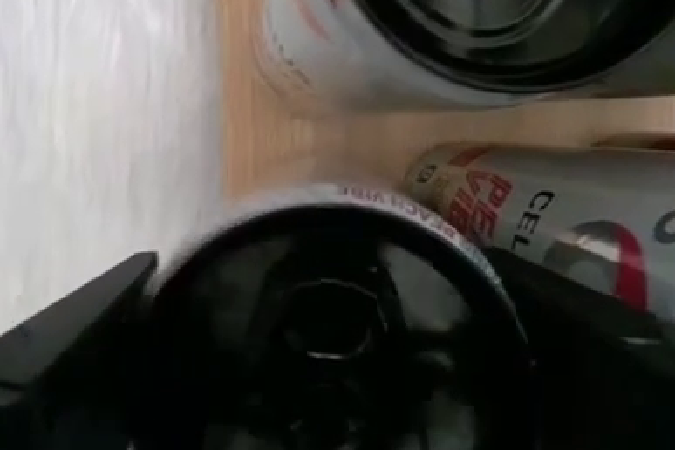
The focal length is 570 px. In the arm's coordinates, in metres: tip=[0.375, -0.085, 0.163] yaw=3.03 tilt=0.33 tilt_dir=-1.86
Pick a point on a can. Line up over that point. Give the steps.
Can: at (328, 300)
Where the gripper would land: (318, 286)
Gap right in the picture ≈ -0.004 m
Gap up in the picture ≈ 0.005 m (as if seen from straight overhead; perspective puts the point's pixel below the landing spot)
Picture right, in the arm's axes = (cos(yaw), sin(yaw)) = (cos(3.03), sin(3.03)) = (-0.994, 0.111)
Picture up, in the arm's axes = (-sin(yaw), cos(yaw)) = (-0.111, -0.994)
Move = gap right × picture right + gap up × picture up = -0.004 × (-0.994, 0.111) + 0.005 × (-0.111, -0.994) = (0.003, -0.005) m
Target = tip + move = (0.375, -0.085) + (0.003, -0.005) = (0.378, -0.090) m
Distance to move = √(0.003² + (-0.005)²) = 0.006 m
Lined up before moving (within 0.02 m)? 0.006 < 0.02, so yes
